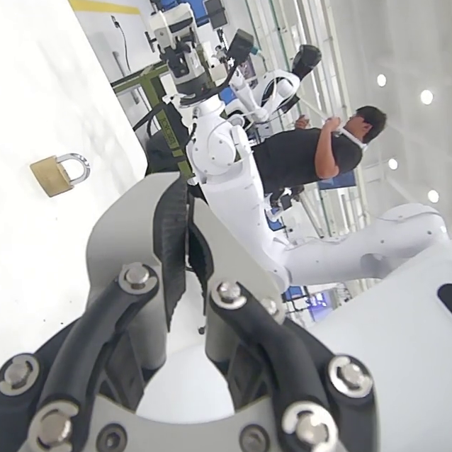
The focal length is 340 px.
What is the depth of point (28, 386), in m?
0.071
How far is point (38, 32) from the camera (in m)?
0.503
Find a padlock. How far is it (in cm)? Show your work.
Position in the image: (48, 172)
Opposite edges: (56, 156), (69, 190)
Size in the image = √((69 − 56)² + (190 − 156)²) = 36 px
Physical size ≈ 4.2 cm
Depth = focal length × physical size ÷ size in the image = 340 × 4.2 ÷ 36 = 39.7 cm
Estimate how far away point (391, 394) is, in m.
0.336
